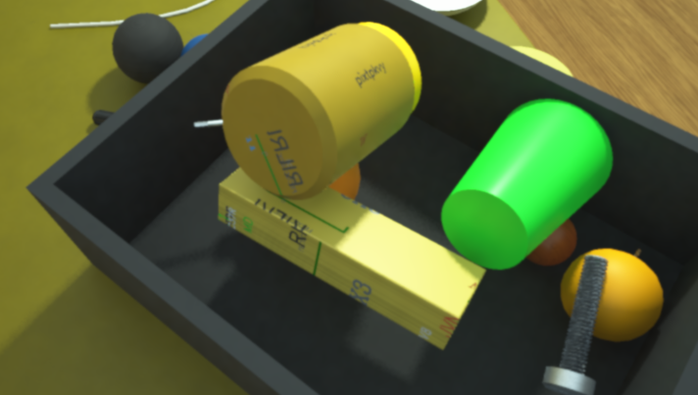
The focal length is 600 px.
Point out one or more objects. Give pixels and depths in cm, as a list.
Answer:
- bolt [579, 334]: 39.5 cm
- ball [146, 46]: 54.5 cm
- box [358, 254]: 38.3 cm

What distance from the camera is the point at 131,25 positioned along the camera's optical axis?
547 mm

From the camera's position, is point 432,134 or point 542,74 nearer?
point 542,74

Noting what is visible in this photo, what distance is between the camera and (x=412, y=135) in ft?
1.835

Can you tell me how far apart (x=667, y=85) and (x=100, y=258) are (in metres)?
1.440

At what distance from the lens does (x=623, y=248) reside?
49.9 centimetres

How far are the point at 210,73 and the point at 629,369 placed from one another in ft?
1.271

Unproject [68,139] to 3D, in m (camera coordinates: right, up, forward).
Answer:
(-0.266, 0.055, 0.562)

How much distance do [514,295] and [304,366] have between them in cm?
17.3

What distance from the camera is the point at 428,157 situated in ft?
1.793

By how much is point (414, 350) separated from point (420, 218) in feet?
0.377

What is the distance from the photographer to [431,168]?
0.541 metres

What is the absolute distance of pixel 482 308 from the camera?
472 millimetres

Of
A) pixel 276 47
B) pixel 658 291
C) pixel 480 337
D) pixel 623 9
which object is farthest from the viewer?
pixel 623 9

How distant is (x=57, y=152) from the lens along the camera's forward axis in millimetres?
555

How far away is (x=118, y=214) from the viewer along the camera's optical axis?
469 millimetres

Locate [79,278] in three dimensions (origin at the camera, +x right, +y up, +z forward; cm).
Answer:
(-22.2, -6.7, 48.8)

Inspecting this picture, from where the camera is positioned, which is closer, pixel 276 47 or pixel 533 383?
pixel 533 383
